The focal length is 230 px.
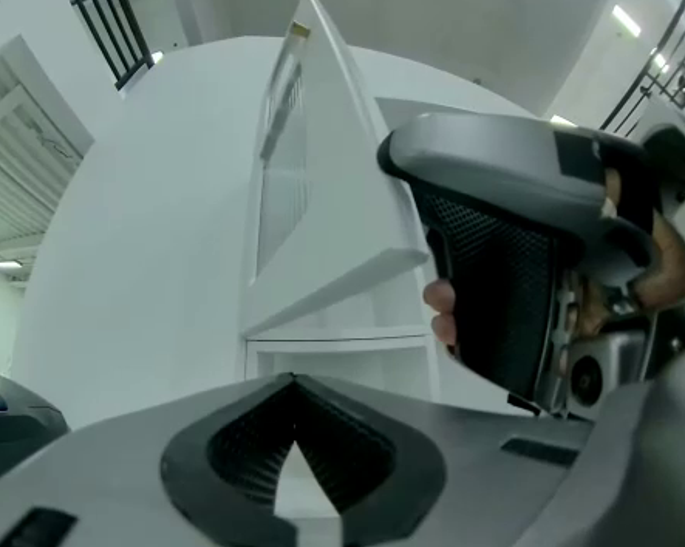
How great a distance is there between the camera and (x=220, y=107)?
2.850 ft

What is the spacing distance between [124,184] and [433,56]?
14.417ft

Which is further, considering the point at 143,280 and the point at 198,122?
the point at 198,122

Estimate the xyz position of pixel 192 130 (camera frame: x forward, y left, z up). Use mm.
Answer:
(792, 649, 648)

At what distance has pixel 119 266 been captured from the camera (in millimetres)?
547

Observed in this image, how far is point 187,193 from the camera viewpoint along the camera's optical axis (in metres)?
0.668

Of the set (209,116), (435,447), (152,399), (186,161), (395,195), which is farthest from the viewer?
(209,116)

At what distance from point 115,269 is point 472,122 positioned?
0.912 m

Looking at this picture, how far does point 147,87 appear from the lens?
97.7cm

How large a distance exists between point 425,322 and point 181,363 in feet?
1.872

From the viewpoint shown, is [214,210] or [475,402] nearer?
[475,402]

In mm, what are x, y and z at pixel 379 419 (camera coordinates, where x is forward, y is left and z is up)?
(69, -13, -46)

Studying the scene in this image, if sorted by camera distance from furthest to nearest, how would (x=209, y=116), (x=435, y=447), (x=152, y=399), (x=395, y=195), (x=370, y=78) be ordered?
1. (x=370, y=78)
2. (x=209, y=116)
3. (x=152, y=399)
4. (x=395, y=195)
5. (x=435, y=447)

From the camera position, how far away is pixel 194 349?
51.0 centimetres

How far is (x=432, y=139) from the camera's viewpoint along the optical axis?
76 mm

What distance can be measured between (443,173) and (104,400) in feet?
2.833

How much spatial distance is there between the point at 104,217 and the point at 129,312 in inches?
18.03

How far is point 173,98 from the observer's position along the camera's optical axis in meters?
0.904

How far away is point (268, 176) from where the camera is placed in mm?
412

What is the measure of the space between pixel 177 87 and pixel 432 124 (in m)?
1.749

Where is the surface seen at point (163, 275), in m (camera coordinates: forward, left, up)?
(0.561, 0.523, -0.014)

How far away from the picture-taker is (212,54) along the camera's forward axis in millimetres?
1195

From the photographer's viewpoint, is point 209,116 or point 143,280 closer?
point 143,280
